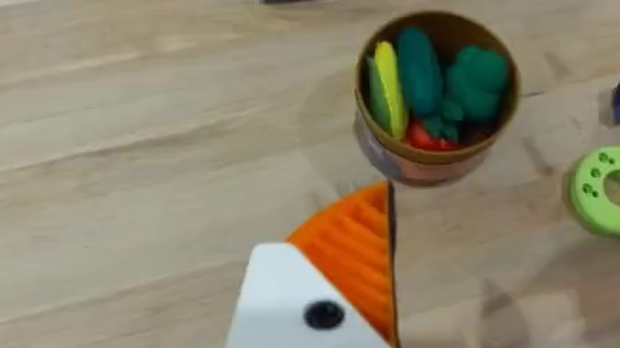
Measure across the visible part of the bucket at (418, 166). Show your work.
Real size: about 14.3 cm
Opposite edges: (437, 12), (437, 182)
Size in the image = 182 - 12 = 170 px
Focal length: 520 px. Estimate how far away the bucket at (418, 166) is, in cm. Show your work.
Distance from the camera = focal length * real size / size in the image = 520 * 14.3 / 170 = 43.7 cm
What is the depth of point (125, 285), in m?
0.425
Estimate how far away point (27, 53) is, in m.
0.478
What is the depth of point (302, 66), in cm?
50.3
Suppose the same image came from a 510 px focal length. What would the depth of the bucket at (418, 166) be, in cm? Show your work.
Distance from the camera = focal length * real size / size in the image = 510 * 14.3 / 170 = 42.9 cm
